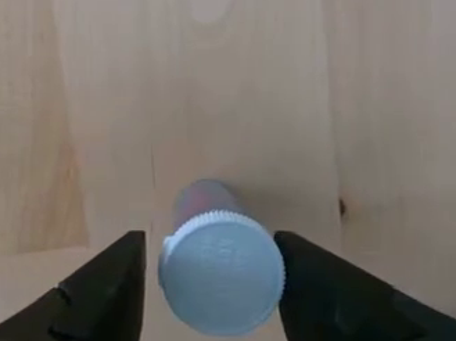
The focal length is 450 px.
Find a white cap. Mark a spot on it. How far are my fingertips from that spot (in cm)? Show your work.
Where the fingertips would meet: pixel (217, 253), depth ≈ 11.0 cm
White cap: pixel (221, 268), depth ≈ 9.8 cm
Forward = object depth − fingertip depth = 9.8 − 11.0 = -1.2 cm
Right of the fingertips ≈ 0.0 cm
Down from the fingertips ≈ 0.1 cm
Distance = √(forward² + right² + down²) = √((-1.2)² + 0.0² + 0.1²) = 1.2 cm
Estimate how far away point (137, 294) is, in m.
0.09
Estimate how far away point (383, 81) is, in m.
0.16
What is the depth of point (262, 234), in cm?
9.8
